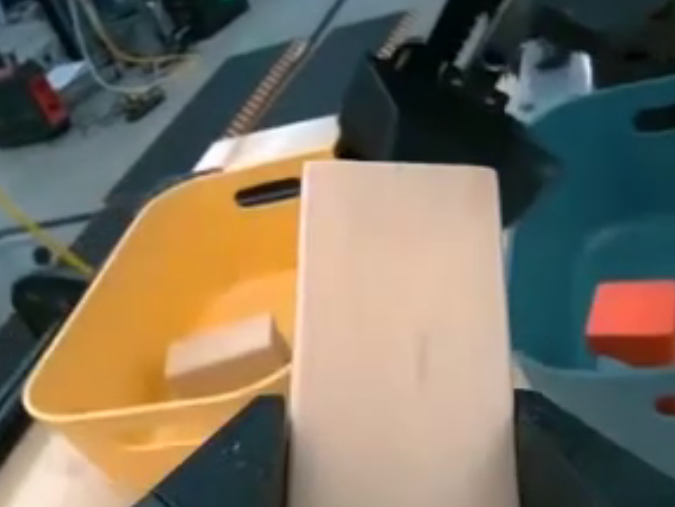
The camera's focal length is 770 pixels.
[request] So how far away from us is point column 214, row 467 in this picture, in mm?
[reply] about 80 millimetres
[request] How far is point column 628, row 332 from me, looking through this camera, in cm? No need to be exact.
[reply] about 27 centimetres
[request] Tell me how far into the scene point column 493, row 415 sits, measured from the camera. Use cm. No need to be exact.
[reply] about 9 centimetres
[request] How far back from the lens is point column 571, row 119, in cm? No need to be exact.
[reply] about 39 centimetres
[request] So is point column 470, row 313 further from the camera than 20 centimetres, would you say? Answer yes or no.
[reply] no
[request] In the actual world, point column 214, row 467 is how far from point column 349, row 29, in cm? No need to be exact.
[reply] about 382 centimetres
